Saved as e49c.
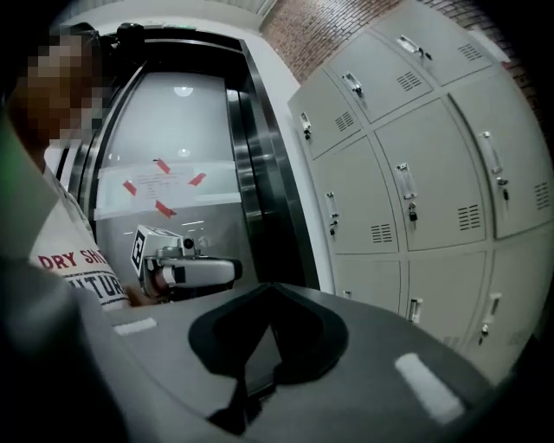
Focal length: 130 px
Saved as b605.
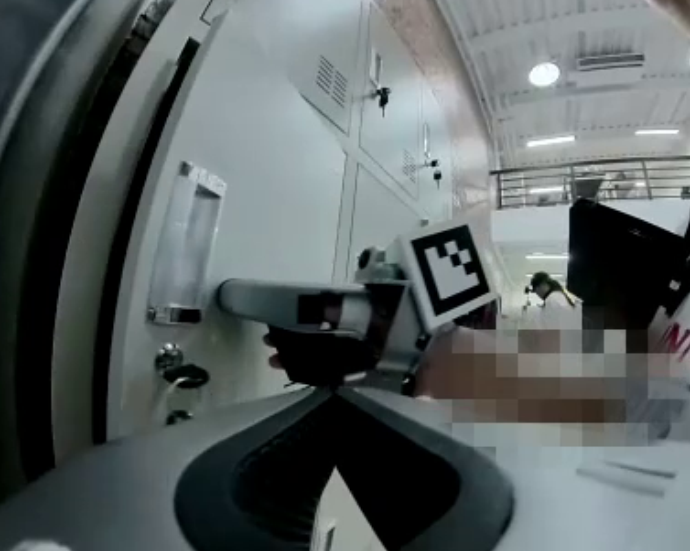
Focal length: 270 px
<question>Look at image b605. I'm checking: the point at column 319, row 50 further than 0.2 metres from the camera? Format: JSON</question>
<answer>{"result": true}</answer>
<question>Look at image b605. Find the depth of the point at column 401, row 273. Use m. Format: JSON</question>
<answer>{"result_m": 0.184}</answer>
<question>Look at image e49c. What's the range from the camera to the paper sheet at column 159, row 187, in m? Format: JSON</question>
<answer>{"result_m": 0.452}</answer>
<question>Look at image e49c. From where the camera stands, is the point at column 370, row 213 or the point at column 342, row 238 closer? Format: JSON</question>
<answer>{"result": "point at column 370, row 213"}</answer>
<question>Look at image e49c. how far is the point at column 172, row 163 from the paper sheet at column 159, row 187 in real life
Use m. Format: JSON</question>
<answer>{"result_m": 0.131}</answer>
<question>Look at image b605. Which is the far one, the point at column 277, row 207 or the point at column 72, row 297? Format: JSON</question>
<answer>{"result": "point at column 277, row 207"}</answer>
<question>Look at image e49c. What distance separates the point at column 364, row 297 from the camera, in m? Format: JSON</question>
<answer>{"result_m": 0.444}</answer>
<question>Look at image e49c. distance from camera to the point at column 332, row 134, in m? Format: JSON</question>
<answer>{"result_m": 0.476}</answer>
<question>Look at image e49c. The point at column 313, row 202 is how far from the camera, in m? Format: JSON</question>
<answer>{"result_m": 0.609}</answer>
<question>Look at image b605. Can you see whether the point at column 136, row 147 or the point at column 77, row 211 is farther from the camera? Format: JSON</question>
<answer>{"result": "point at column 136, row 147"}</answer>
